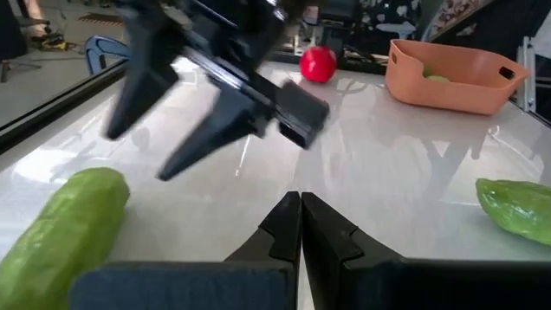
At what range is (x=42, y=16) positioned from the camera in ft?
10.931

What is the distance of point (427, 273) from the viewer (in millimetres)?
35

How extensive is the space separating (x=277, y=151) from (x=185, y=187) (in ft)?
0.375

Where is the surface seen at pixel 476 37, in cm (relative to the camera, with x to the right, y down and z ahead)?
(40.2, -23.5, 55.4)

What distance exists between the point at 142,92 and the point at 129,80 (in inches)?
0.45

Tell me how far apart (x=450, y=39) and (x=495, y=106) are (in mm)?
184

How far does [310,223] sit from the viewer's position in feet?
0.269

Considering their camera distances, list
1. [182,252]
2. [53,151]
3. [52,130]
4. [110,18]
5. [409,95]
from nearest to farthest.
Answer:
[182,252] → [53,151] → [52,130] → [409,95] → [110,18]

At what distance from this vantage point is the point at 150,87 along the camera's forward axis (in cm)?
20.2

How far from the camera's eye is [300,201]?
0.311 feet

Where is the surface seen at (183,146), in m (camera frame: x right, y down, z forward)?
(-0.061, -0.005, 0.185)

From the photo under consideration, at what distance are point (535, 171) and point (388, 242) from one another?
0.262 meters

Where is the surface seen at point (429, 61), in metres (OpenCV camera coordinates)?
(0.296, -0.181, 0.537)

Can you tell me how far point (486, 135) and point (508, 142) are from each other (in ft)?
0.092

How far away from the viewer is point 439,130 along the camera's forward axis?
0.412m

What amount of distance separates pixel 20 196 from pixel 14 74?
3026 mm

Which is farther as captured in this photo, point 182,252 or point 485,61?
point 485,61

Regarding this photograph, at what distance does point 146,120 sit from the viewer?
35.7cm

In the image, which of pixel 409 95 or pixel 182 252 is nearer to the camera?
pixel 182 252

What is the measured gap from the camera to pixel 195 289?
0.035m

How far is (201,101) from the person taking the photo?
41.6cm

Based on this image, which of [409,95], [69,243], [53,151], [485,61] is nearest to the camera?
[69,243]

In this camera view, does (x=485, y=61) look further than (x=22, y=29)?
No
